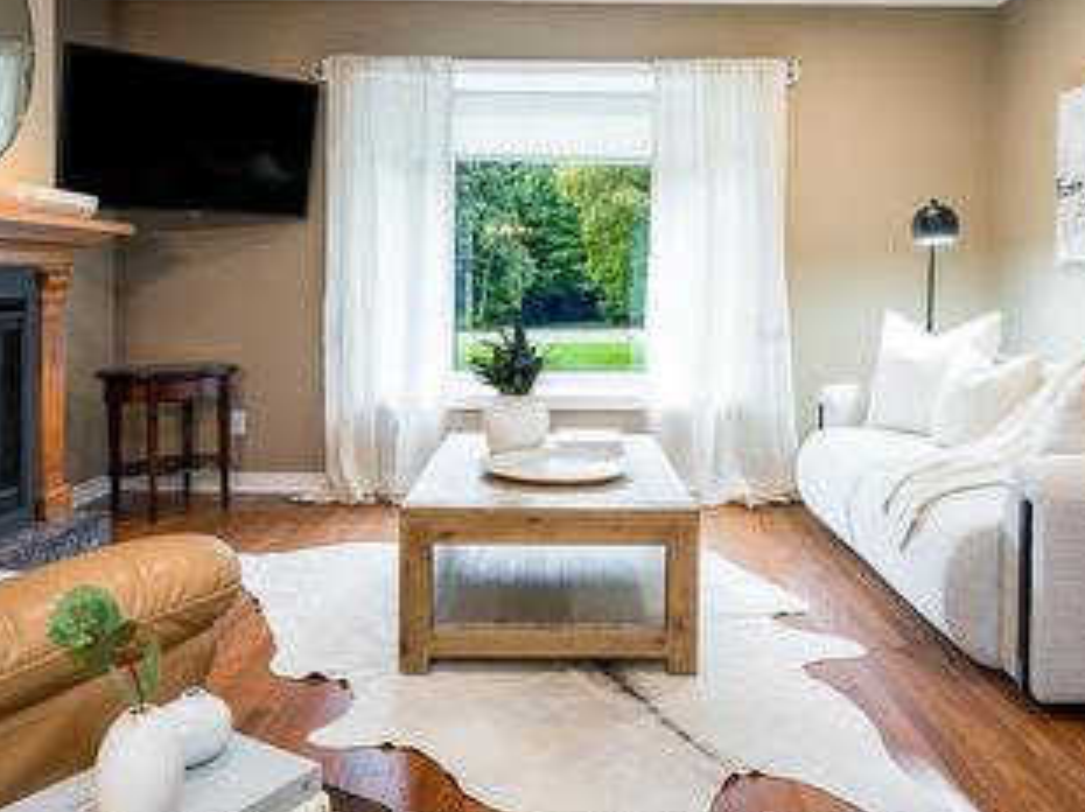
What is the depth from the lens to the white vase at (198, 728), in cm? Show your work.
Edge pixels: (187, 688), (214, 760)
Actual size across the line of sight ≈ 8.9 cm
Size in the image = √((214 − 187)² + (760 − 688)²) = 77 px
Focal length ≈ 910 px
Distance = focal length × actual size ÷ size in the image = 910 × 8.9 ÷ 77 = 105.2 cm
